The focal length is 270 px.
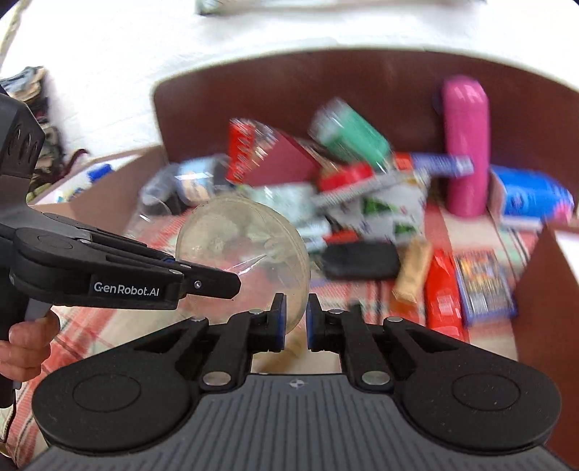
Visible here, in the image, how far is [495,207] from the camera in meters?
0.308

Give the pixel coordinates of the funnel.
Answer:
(246,246)

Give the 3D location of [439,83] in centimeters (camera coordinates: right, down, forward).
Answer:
(20.4, -21.5, 30.6)

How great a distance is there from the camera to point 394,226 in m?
0.296

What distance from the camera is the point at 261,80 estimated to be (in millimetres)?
380

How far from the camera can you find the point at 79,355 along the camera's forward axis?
221 millimetres

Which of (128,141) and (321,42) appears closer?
(321,42)

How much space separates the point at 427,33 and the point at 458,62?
6.7 cm

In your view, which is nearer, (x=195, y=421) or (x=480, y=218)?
(x=195, y=421)

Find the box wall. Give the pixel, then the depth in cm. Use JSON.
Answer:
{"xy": [325, 83], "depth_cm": 35.8}

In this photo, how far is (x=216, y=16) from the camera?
1.117ft

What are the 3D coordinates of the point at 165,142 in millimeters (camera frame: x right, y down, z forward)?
(-275, -189, 497)

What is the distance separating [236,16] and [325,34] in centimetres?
15.6

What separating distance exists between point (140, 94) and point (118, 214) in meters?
0.266

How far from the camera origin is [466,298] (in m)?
0.220

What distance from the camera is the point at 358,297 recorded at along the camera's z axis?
27.2 centimetres

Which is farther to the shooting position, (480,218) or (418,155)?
(418,155)

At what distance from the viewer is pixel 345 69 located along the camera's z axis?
0.339m

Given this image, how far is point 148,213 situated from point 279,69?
0.314 metres

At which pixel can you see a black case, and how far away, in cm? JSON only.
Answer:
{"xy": [362, 259], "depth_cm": 28.5}
